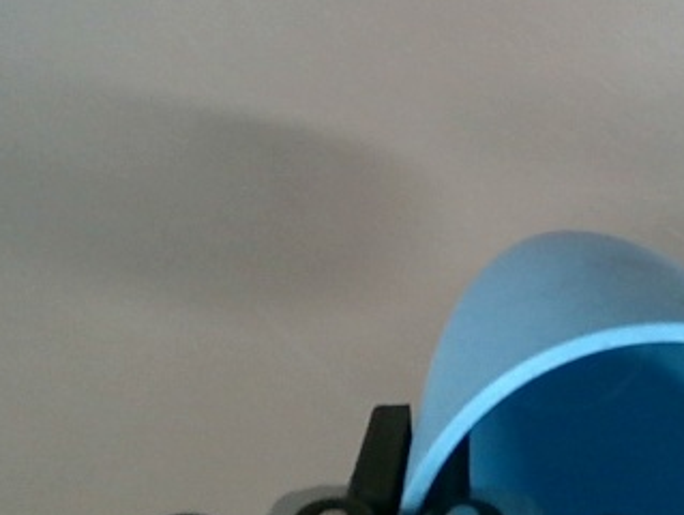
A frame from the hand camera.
Depth-wise, which is further back, the cup at pixel column 655, row 466 or pixel column 48, row 80?
Pixel column 48, row 80

What distance is pixel column 483, row 41 from the camera at?
Roughly 304 mm

Pixel column 374, row 164: less than 500 mm from camera?
Yes

camera to pixel column 562, row 267 distance pls
Roughly 176 mm

what depth is pixel column 492, row 445 at
Roughly 212 mm

For this image, is pixel column 419, row 116 less than 200 mm away from the camera?
No

If I drew a straight line from pixel column 170, row 114 to the cup at pixel column 655, row 466, how long would it be?
Roughly 216 mm

